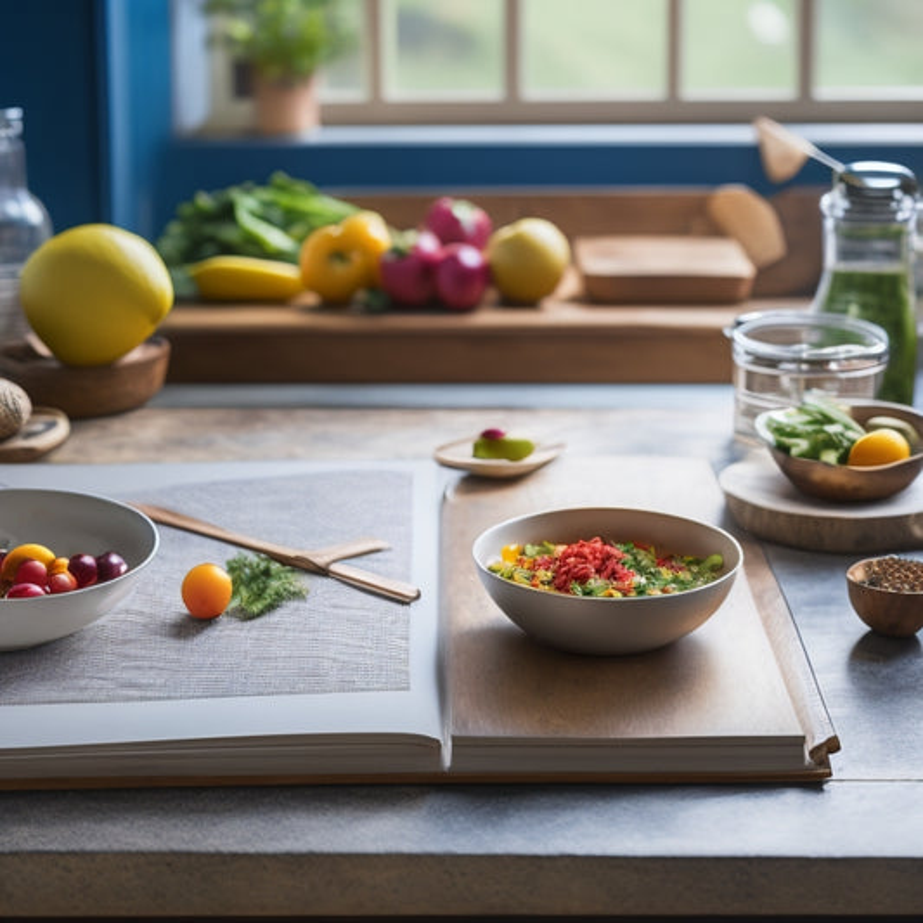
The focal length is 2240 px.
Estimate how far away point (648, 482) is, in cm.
172.1
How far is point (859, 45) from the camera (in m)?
3.079
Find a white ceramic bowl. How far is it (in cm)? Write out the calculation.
Position in the image: (606, 612)
Edges: (482, 580), (731, 580)
Size in pixels = 731 − 482 = 249 px
Actual size ≈ 15.6 cm
Depth = focal length × actual size / size in pixels = 2240 × 15.6 / 249 = 140.3 cm
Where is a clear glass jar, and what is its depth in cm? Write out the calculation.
Position in the image: (873, 262)
Edges: (859, 163), (896, 402)
Size in pixels = √((896 − 859)² + (402 − 163)²) = 242 px
Actual size ≈ 19.9 cm
Depth = focal length × actual size / size in pixels = 2240 × 19.9 / 242 = 184.2 cm
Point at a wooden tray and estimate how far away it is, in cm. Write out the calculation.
Position in the image: (664, 269)
Edges: (577, 265), (755, 272)
Size in pixels = √((755 − 577)² + (272 − 265)²) = 178 px
Actual size ≈ 19.2 cm
Depth = focal length × actual size / size in pixels = 2240 × 19.2 / 178 = 241.6 cm
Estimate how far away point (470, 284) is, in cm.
230.0
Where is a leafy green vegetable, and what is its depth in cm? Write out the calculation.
Position in the image: (246, 224)
Edges: (156, 248), (357, 206)
Size in pixels = √((357 − 156)² + (248 − 206)²) = 205 px
Actual size ≈ 22.8 cm
Depth = focal length × actual size / size in pixels = 2240 × 22.8 / 205 = 249.1 cm
